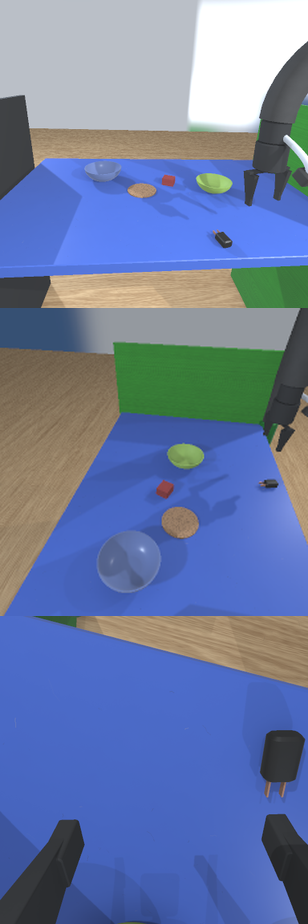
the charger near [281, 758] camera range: 19.4 cm
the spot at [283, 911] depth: 30.8 cm
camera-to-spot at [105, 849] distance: 27.3 cm
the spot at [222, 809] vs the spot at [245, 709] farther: The spot at [222, 809]
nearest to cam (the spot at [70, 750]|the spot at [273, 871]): The spot at [70, 750]
